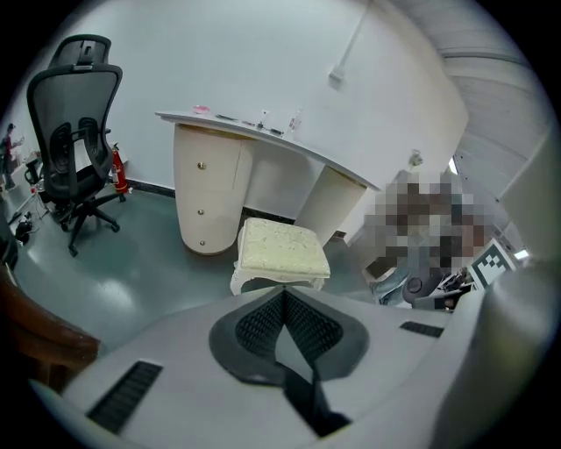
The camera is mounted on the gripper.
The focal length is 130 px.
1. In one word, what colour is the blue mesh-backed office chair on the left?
Black
2. Of the stool near [282, 248] and the surface at [298, 221], which one is farther from the camera?
surface at [298, 221]
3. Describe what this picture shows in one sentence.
A fisheye view from a gripper shows a room with a mesh-backed swivel chair, a pale desk with drawers against a white wall, and a cushioned stool in front of it.
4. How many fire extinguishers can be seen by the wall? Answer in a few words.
Just one extinguisher.
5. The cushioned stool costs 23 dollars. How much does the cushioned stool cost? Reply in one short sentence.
The cushioned stool costs 23 dollars.
